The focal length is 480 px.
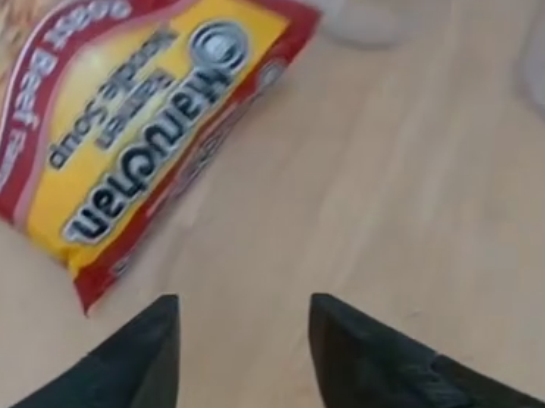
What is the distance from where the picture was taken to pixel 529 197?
8.94 inches

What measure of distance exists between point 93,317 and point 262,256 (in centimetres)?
7.4

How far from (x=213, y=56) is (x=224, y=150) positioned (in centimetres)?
4.4

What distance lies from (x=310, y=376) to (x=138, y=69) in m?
0.14

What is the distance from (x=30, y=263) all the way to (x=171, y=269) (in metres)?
0.06

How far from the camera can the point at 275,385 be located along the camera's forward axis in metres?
0.19

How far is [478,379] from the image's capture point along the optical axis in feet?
0.22

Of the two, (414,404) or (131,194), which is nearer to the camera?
(414,404)

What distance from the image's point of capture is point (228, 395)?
18.6 cm

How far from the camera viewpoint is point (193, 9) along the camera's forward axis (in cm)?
17.7

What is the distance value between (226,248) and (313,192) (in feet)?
0.15

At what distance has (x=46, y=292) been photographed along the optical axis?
18.0cm

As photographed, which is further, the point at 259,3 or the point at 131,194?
the point at 259,3

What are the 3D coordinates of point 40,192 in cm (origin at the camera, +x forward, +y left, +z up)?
(15.5, 8.0, 0.4)

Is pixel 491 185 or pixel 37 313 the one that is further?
pixel 491 185

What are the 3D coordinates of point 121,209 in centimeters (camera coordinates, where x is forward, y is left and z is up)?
(16.0, 5.3, -0.2)

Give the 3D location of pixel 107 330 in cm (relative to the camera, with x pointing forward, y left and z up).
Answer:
(18.2, 6.6, -5.1)

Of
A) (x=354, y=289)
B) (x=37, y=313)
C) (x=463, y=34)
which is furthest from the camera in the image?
(x=463, y=34)

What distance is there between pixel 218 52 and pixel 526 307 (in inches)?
6.57

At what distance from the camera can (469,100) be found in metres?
0.23

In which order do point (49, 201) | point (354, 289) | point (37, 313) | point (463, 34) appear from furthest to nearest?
point (463, 34) → point (354, 289) → point (37, 313) → point (49, 201)

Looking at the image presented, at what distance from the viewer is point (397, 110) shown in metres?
0.22

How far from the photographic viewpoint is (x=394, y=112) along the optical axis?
0.22 m
